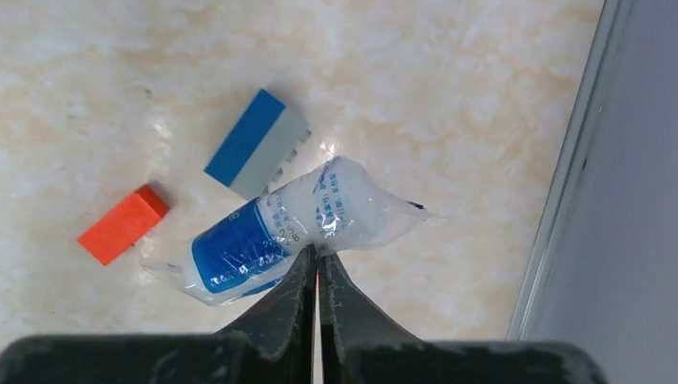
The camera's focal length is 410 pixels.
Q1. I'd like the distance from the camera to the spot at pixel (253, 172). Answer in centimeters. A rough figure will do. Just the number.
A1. 26

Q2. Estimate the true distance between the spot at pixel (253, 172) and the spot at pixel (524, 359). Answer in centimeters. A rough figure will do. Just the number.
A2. 24

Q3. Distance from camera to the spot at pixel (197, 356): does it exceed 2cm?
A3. yes

